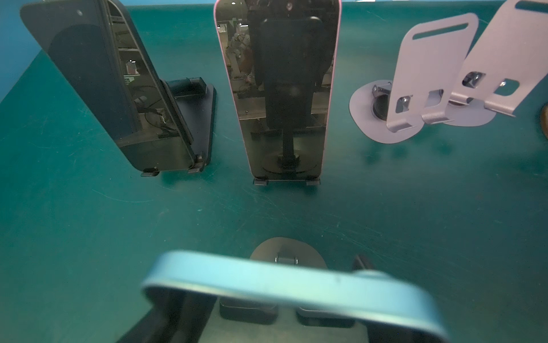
### Which one is more distant from the lens: the spot at pixel <217, 133> or the spot at pixel <440, 61>?
spot at pixel <217, 133>

### Please estimate how far the spot at pixel <331, 225> lies from the spot at pixel <499, 197>. I need it in millimeters. Leave out the unit.
167

### How far off is the spot at pixel <331, 225> from whoever took this picture (millimeters)? Leave out the unit.
196

### How much distance separates the camera from the spot at pixel <233, 218> (millimeters)? Leave out the unit.
208

### Report the depth value at the spot at pixel <445, 296>. I need it in millimeters. Leave out the unit.
166

